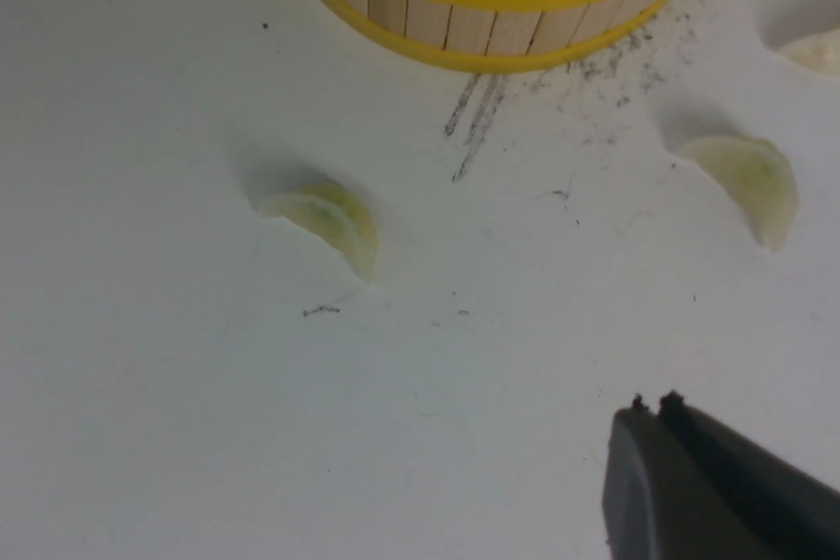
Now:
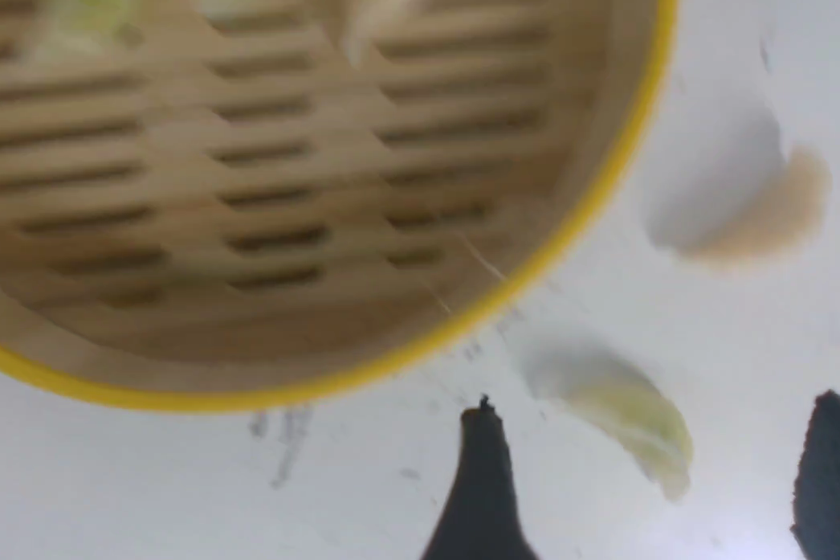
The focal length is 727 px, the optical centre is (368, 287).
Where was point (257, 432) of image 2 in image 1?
[447, 130]
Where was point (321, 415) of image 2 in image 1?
[498, 130]
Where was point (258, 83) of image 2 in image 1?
out of view
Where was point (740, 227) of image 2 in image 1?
[833, 53]
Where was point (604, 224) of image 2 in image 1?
[730, 35]
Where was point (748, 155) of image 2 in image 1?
[838, 9]
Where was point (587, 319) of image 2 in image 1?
[714, 97]
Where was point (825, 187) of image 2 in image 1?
out of view
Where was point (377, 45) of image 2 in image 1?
out of view
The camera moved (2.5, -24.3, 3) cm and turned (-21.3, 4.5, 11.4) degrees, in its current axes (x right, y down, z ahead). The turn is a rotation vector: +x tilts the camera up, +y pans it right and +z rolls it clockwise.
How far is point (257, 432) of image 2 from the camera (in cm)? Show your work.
Match in image 1: (447, 130)
Lens distortion: small
Corrected for the turn = (447, 130) rotated by (21.3, -4.5, -11.4) degrees = (330, -200)
Parallax in y = -200 - 432 = -632 px
Pixels from centre = -200 - 287 = -487 px
Depth = (focal length * move down - pixels from centre * move ahead) / parallax = (727 * (-24.3) - (-487) * 3) / (-632) = (-17666.1 - (-1461)) / (-632) = -16205.1 / (-632) = 25.6 cm
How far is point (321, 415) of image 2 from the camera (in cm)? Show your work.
Match in image 1: (498, 130)
Lens distortion: small
Corrected for the turn = (498, 130) rotated by (21.3, -4.5, -11.4) degrees = (388, -211)
Parallax in y = -211 - 415 = -626 px
Pixels from centre = -211 - 287 = -498 px
Depth = (focal length * move down - pixels from centre * move ahead) / parallax = (727 * (-24.3) - (-498) * 3) / (-626) = (-17666.1 - (-1494)) / (-626) = -16172.1 / (-626) = 25.8 cm
